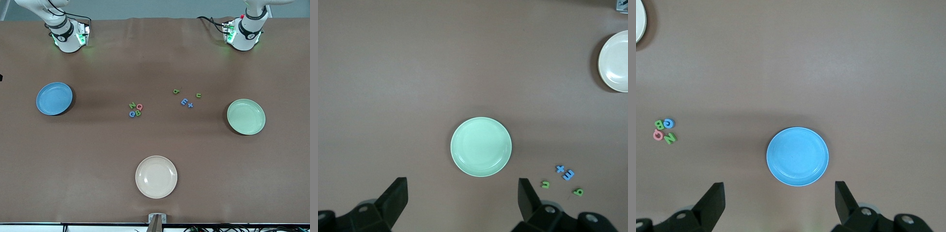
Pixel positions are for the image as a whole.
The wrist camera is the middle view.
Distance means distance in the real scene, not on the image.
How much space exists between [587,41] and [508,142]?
0.434 metres

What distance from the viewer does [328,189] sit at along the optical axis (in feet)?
2.074

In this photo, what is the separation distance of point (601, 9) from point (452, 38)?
1.642 ft

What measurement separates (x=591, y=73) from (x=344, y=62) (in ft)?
2.676

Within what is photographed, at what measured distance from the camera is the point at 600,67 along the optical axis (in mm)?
611

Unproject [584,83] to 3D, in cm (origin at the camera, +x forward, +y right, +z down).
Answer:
(63.5, 37.4, -11.8)

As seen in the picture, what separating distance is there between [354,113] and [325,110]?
96 mm

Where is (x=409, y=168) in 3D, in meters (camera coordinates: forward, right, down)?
(0.637, -0.222, 0.172)

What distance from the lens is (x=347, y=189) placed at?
63.5 centimetres

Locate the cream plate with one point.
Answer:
[614,62]

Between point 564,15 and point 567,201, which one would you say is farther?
point 567,201

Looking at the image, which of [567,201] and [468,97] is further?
[567,201]

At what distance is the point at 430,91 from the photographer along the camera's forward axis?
0.617 meters

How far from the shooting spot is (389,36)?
0.597m

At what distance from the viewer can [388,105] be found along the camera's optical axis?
615 mm

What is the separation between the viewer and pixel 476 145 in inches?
24.95

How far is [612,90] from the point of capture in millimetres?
641
